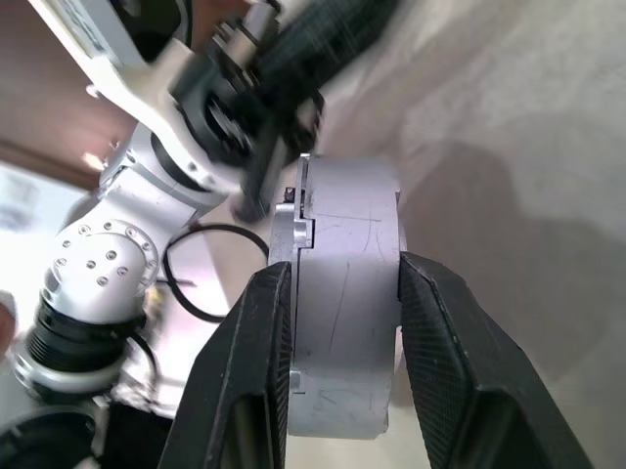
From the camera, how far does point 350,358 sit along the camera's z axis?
0.317 feet

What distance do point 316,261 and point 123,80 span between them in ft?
0.335

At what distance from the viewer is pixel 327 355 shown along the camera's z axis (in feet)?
0.316

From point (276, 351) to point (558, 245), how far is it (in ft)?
0.307

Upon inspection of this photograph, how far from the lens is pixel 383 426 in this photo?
0.103 metres

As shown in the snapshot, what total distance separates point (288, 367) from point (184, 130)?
0.114m

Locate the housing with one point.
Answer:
(347, 293)

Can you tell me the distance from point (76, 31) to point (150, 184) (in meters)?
0.086

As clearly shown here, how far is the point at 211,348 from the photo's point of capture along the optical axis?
67 mm

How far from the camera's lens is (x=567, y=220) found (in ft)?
0.375

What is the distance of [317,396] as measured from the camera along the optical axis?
0.100m

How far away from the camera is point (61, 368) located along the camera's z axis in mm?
226

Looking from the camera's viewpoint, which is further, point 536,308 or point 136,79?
point 136,79

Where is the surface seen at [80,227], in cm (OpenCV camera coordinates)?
(-12.1, -0.5, 20.6)

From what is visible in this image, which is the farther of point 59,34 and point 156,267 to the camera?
point 156,267

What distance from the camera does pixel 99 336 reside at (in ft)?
0.745

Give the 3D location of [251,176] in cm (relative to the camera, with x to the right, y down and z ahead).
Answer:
(-2.1, -2.3, 14.7)

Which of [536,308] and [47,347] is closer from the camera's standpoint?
[536,308]
